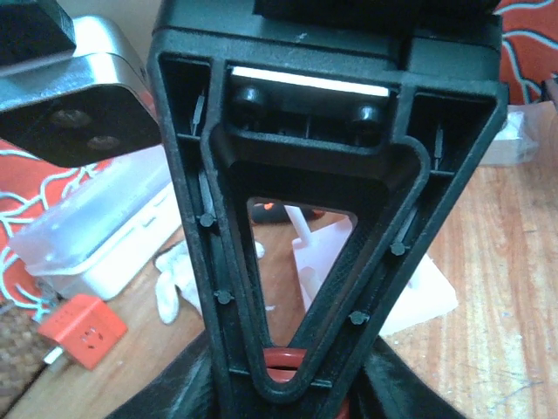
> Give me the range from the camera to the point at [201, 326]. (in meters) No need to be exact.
0.37m.
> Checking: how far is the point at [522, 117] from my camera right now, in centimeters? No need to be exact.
39cm.
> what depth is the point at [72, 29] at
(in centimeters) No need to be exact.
8cm.
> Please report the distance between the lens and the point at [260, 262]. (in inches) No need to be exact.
17in.
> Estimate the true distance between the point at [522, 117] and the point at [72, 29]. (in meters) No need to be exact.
0.45m.
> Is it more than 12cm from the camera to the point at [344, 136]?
No.
